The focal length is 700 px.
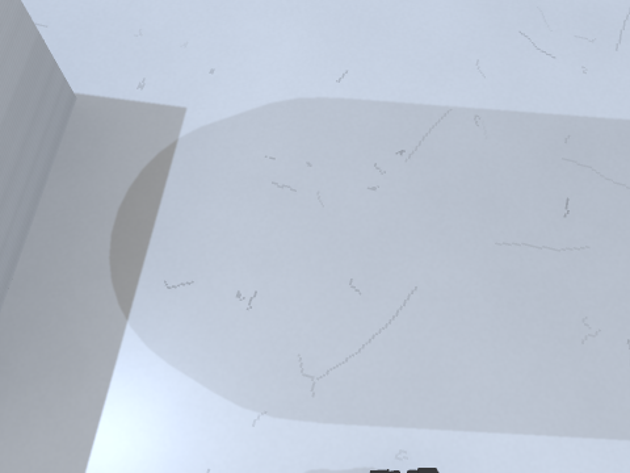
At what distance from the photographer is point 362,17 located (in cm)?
14.1

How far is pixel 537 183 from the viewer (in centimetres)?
12.5

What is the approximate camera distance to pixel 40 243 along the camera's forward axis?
0.122m

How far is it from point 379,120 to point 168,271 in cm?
4.8

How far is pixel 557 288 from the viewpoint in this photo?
0.117 metres

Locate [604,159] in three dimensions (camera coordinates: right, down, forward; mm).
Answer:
(53, -14, 126)

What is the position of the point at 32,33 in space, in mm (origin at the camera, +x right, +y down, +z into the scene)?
(-46, -33, 115)

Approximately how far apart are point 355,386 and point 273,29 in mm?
73

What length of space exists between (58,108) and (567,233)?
9.3 centimetres

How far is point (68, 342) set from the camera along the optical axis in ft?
0.377

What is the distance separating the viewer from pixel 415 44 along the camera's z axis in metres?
0.138

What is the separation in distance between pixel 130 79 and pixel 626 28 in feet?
0.325

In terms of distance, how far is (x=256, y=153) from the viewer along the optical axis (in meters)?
0.128

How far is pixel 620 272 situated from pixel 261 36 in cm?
8.1

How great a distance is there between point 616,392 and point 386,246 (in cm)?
4.4

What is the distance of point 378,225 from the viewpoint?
0.122m

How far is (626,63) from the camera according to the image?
0.443 feet

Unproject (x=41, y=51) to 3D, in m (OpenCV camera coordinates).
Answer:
(-0.046, -0.031, 0.119)
